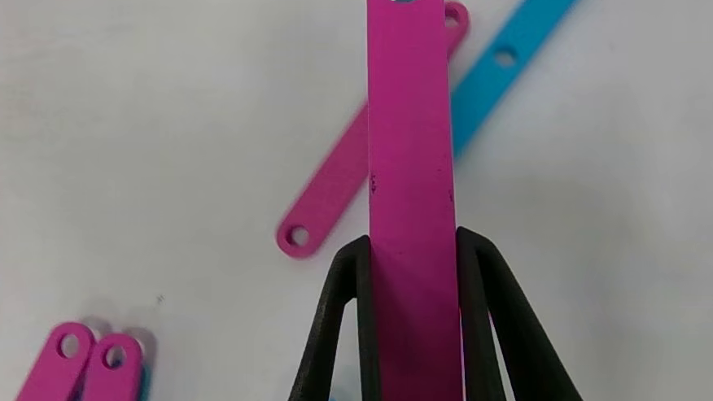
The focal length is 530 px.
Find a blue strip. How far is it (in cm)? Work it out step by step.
Location: (550, 0)
Endpoints: (492, 42), (525, 66)
Size in pixels = √((525 − 492)² + (66 − 42)²) = 41 px
Actual size ≈ 1.7 cm
Depth = focal length × actual size / size in pixels = 530 × 1.7 / 41 = 22.0 cm
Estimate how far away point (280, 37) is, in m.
0.235
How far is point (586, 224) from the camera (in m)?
0.202
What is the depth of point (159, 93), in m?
0.237
